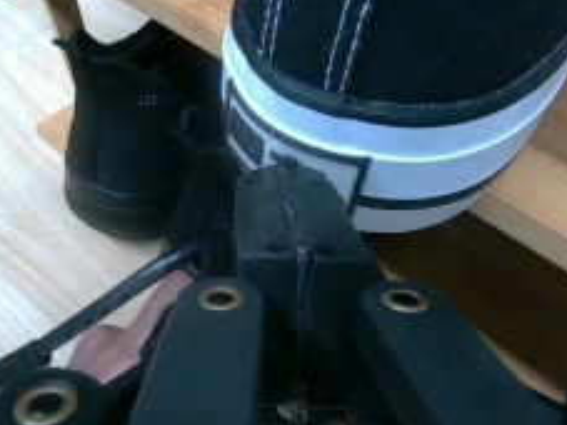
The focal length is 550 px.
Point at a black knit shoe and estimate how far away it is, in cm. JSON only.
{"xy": [141, 76], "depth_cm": 26.1}
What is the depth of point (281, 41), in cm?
10.2
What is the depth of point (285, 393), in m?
0.083
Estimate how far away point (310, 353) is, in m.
0.082
